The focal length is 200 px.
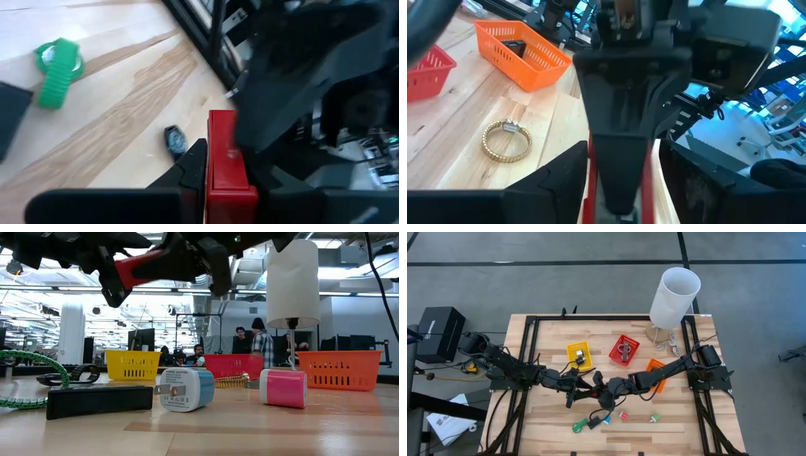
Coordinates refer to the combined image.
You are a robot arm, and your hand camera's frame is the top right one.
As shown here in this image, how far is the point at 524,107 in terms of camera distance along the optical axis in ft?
1.097

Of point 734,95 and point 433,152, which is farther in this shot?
point 433,152

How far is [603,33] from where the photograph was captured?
0.328ft

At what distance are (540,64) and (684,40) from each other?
36.1cm

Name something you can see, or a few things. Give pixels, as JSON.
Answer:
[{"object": "gold bracelet", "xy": [507, 141]}]

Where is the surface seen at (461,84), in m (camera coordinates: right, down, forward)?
(-0.222, -0.044, 0.303)

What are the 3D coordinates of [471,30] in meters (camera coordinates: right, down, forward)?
(-0.285, -0.176, 0.418)

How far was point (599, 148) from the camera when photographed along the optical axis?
10.2 centimetres

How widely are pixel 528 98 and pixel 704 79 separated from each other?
295 millimetres

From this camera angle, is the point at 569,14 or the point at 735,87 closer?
the point at 735,87

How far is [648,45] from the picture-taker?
0.325 feet

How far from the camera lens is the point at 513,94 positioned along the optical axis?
344mm

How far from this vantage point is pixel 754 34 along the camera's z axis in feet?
0.395

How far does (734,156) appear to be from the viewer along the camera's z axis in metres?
2.772

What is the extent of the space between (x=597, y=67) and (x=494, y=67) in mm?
336

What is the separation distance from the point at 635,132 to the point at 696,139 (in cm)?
274.5

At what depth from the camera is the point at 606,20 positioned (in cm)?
9.6

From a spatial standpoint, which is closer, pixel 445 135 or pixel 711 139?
pixel 445 135
